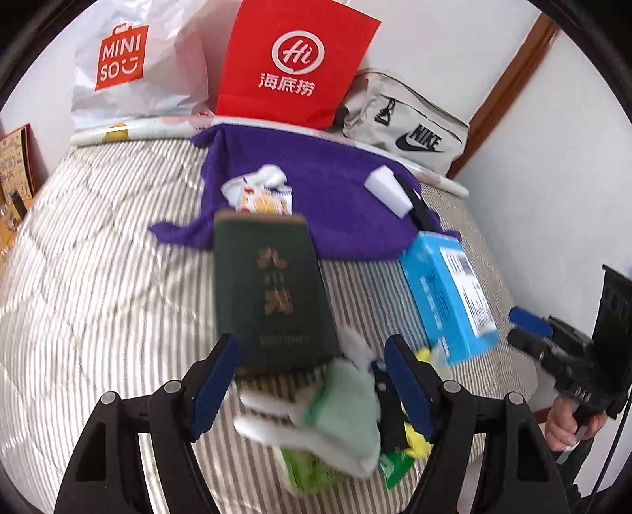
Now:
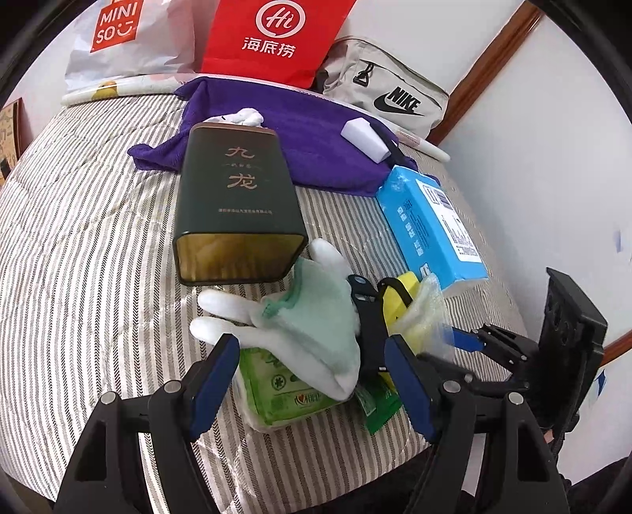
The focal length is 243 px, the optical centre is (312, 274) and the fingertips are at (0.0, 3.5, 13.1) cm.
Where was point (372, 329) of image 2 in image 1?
[391, 415]
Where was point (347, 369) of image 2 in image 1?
[369, 455]
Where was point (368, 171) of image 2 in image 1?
[392, 236]
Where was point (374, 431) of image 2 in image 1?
[392, 487]
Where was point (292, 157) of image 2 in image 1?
[318, 234]
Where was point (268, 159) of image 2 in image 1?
[300, 263]
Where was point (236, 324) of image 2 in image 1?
[276, 420]
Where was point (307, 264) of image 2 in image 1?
[336, 366]
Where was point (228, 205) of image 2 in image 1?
[267, 331]
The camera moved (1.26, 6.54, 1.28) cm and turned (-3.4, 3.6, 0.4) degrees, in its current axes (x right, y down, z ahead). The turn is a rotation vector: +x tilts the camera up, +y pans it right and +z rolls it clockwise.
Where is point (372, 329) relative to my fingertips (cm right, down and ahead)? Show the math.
In image 1: (391, 415)
Lens distortion: too large to triangulate
Estimated depth ≈ 16.3 cm
Right of the camera ≈ 4.2 cm
Down from the camera ≈ 3.8 cm
From the fingertips = (right, down, depth) - fingertips = (4.2, 3.8, 16.3) - (0.0, 3.5, 13.1) = (4.2, 0.3, 3.2) cm
Between the fingers? no
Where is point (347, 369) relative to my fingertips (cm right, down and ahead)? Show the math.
In image 1: (369, 455)
Lens distortion: too large to triangulate
Estimated depth ≈ 12.8 cm
Right of the camera ≈ 2.0 cm
Down from the camera ≈ 5.3 cm
From the fingertips = (right, down, depth) - fingertips = (2.0, 5.3, 12.8) - (0.0, 3.5, 13.1) = (2.0, 1.8, -0.3) cm
Between the fingers? maybe
